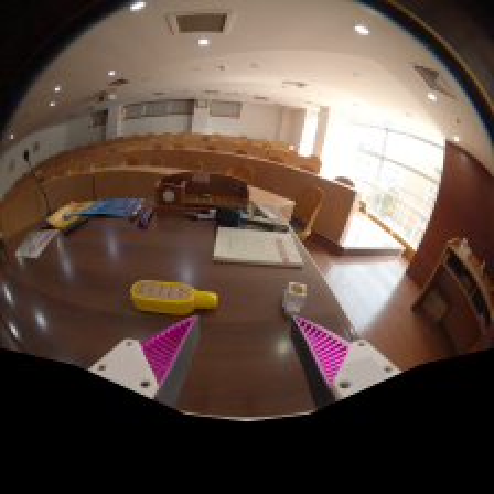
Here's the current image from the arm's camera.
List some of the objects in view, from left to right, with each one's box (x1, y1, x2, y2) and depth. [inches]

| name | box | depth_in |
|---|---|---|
| blue book | [84, 198, 143, 216] | 27.9 |
| wooden chair | [146, 157, 163, 168] | 109.7 |
| wooden desk organizer | [154, 172, 249, 210] | 29.3 |
| wooden chair | [181, 161, 203, 172] | 100.3 |
| white paper booklet | [214, 227, 304, 267] | 22.9 |
| black microphone | [216, 207, 289, 232] | 26.2 |
| wooden chair | [227, 165, 254, 185] | 102.3 |
| wooden chair | [289, 185, 324, 240] | 82.0 |

